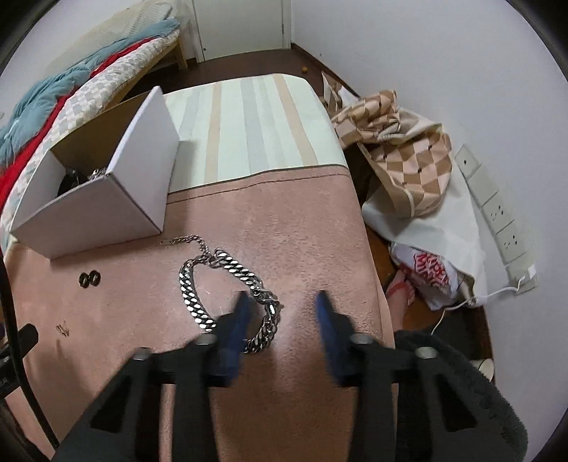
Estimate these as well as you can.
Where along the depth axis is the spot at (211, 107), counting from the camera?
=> 22.5 cm
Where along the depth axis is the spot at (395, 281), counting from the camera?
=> 51.6 cm
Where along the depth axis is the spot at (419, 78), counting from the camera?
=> 48.2 cm
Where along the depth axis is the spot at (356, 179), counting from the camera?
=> 59.5 cm
